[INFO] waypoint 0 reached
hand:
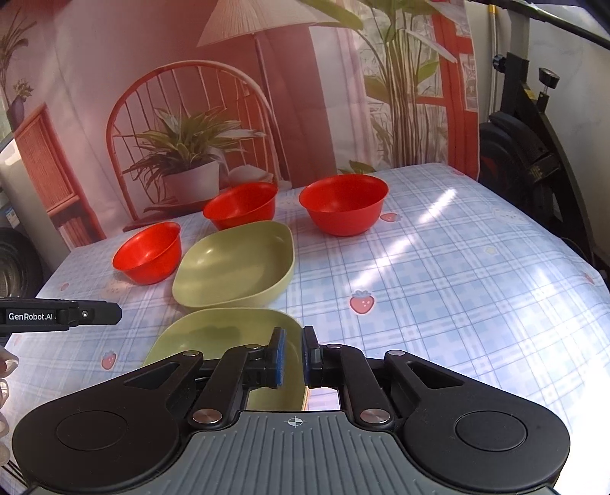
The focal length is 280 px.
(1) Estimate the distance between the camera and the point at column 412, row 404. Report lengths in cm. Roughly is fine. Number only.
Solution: 6
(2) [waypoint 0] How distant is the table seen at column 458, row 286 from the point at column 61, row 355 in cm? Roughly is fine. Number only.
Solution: 54
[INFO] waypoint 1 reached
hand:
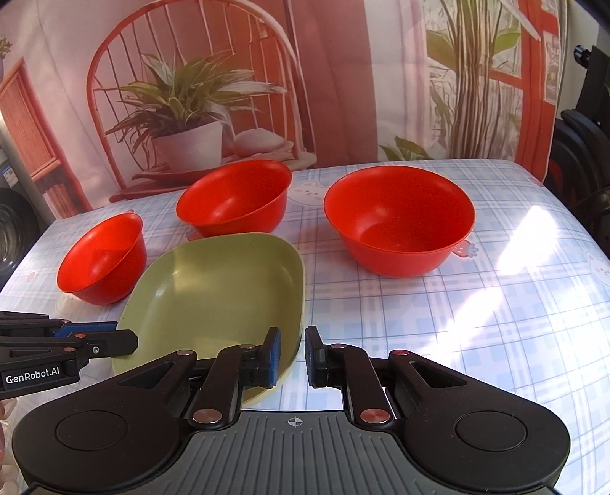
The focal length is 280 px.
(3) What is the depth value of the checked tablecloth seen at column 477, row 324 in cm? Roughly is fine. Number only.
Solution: 18
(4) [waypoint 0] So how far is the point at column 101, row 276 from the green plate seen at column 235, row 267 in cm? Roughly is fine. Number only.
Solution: 30
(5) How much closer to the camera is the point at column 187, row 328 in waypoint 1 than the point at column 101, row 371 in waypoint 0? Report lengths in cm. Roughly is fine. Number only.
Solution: 7
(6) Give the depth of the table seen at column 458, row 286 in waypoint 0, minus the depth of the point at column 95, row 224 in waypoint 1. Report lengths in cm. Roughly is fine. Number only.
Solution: -15
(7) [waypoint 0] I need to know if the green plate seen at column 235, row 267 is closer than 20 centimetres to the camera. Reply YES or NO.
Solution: NO.
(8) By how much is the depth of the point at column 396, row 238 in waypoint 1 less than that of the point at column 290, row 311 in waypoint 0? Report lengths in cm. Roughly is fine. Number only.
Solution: 5
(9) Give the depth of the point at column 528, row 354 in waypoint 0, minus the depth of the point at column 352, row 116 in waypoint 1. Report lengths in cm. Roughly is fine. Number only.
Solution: -26
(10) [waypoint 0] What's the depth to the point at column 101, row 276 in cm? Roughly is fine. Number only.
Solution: 46
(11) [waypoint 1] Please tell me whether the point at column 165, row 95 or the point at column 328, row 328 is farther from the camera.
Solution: point at column 165, row 95
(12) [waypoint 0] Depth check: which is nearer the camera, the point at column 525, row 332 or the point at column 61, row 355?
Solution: point at column 525, row 332
